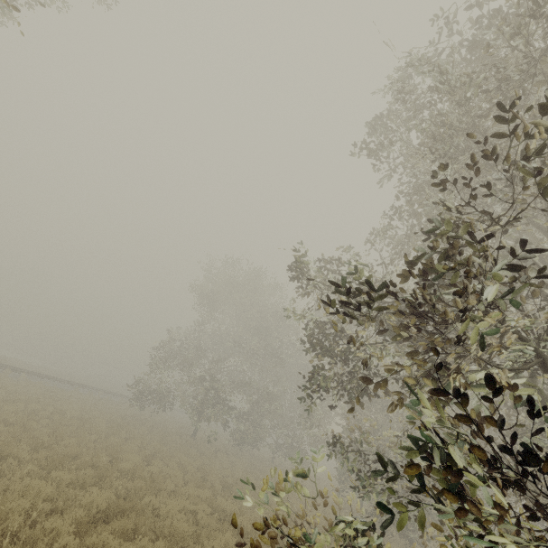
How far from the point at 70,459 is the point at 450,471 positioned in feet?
43.2

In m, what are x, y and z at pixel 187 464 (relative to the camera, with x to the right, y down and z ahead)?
(-4.76, 10.47, 15.74)

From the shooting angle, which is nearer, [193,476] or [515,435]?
[515,435]

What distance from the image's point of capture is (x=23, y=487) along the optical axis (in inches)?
292

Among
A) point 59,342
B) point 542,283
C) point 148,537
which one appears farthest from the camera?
point 59,342

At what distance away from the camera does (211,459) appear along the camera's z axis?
19.1 m

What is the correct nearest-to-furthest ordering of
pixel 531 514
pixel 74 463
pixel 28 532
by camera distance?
pixel 531 514, pixel 28 532, pixel 74 463

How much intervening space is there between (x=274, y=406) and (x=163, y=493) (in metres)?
15.0

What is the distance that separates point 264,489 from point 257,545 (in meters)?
0.45

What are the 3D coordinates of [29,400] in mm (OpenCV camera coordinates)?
(-14505, 7499, 16949)

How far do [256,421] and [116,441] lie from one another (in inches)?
557

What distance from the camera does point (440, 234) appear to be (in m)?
2.92

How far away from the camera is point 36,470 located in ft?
27.2

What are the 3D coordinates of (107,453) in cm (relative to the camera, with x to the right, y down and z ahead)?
(-723, 782, 1245)

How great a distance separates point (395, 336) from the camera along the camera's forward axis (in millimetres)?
3782

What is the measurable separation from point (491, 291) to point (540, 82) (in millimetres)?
4708

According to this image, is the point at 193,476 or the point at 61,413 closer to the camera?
the point at 193,476

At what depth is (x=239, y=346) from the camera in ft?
79.2

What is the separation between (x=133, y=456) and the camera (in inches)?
508

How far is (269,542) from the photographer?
9.62ft

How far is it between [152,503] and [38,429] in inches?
288

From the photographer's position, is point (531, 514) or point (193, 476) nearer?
point (531, 514)
